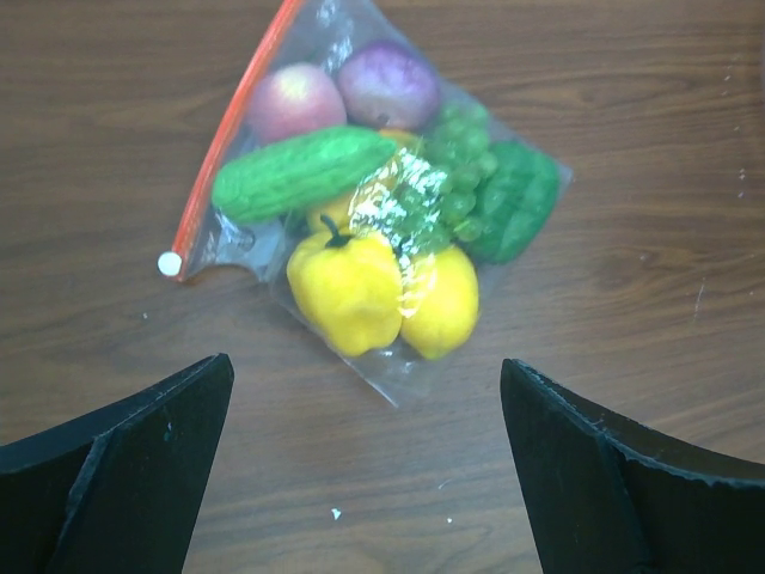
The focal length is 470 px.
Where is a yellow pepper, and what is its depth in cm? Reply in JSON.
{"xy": [348, 288], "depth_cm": 28.7}
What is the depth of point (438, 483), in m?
0.361
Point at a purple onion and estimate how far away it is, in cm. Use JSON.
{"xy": [385, 84], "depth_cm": 32.2}
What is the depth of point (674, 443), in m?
0.083
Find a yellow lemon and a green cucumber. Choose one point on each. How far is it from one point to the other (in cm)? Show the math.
Yellow lemon: at (445, 305), depth ~ 31.6 cm
Green cucumber: at (300, 173), depth ~ 29.0 cm
Offset across the image ~ 12.4 cm
Depth offset = 31.6 - 29.0 = 2.6 cm
Distance = sqrt(offset across the image**2 + depth offset**2) = sqrt(12.4**2 + 2.6**2) = 12.7 cm
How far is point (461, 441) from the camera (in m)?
0.369
